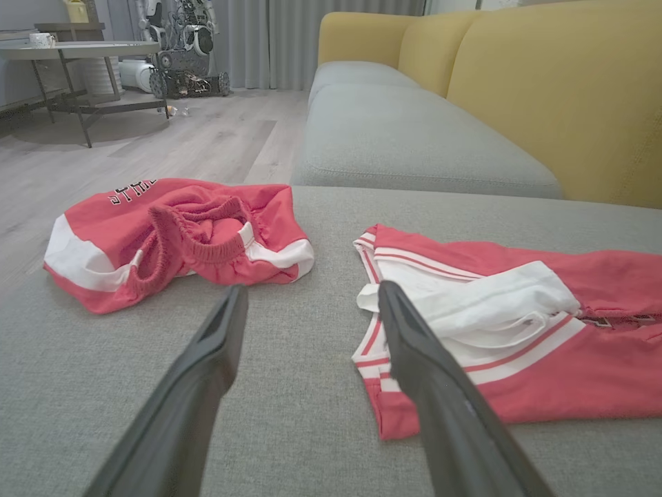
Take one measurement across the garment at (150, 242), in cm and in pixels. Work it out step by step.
Real size ≈ 22.3 cm
Edge pixels: (44, 260), (294, 218)
Size in pixels = √((294 − 44)² + (260 − 218)²) = 254 px
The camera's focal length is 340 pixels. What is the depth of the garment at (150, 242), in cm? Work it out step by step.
Depth = focal length × real size ÷ size in pixels = 340 × 22.3 ÷ 254 = 29.9 cm
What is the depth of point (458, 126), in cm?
88.4
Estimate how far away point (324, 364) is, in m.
0.234
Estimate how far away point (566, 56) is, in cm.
74.7
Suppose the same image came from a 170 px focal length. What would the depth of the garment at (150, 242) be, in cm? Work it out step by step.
Depth = focal length × real size ÷ size in pixels = 170 × 22.3 ÷ 254 = 14.9 cm
